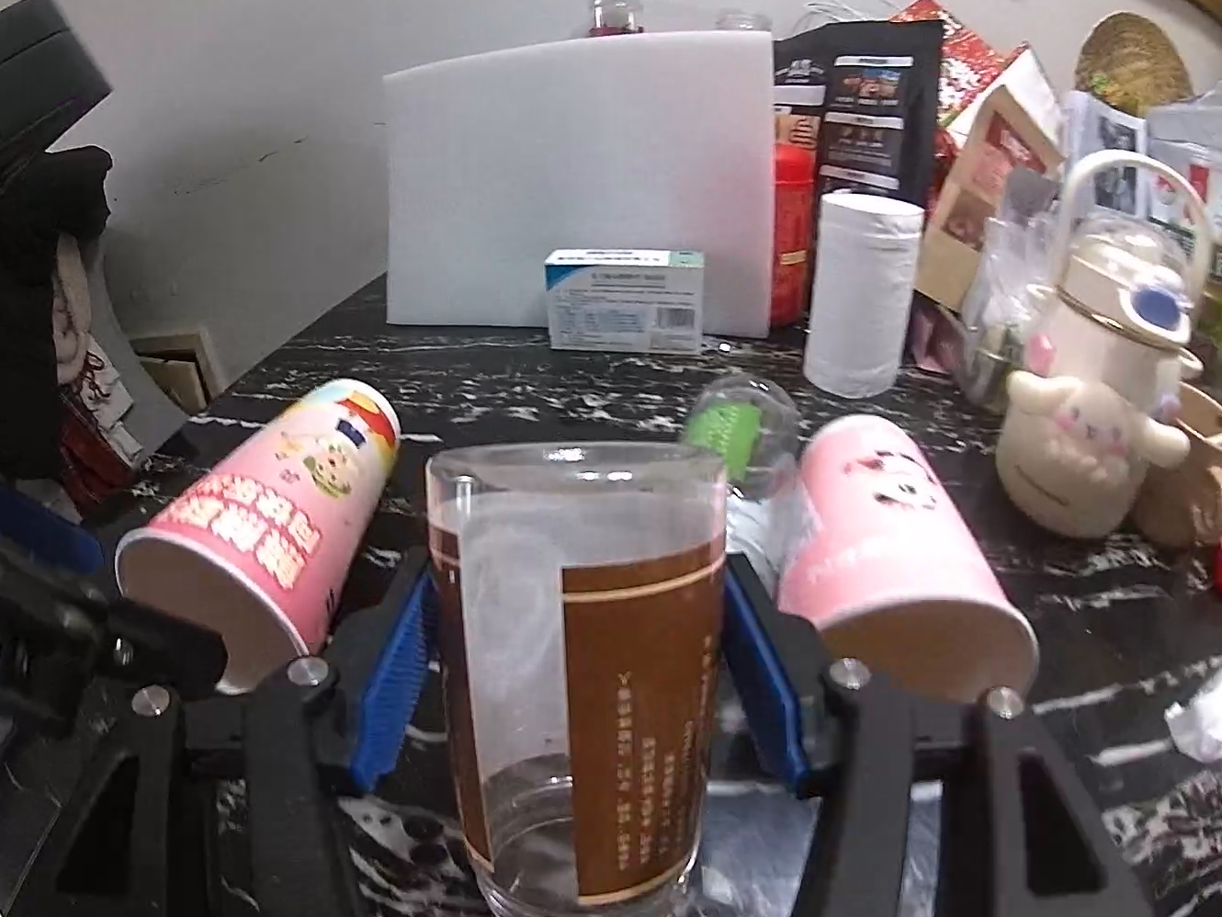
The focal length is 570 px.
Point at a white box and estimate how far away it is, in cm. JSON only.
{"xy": [633, 301], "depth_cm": 41.7}
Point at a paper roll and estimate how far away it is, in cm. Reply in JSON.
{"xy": [867, 247], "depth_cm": 30.9}
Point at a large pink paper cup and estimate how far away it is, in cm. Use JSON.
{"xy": [250, 554], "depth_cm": 15.9}
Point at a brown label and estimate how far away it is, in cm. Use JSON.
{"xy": [643, 625], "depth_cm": 8.9}
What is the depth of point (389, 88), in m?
0.442
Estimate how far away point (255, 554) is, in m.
0.161
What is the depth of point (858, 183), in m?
0.395
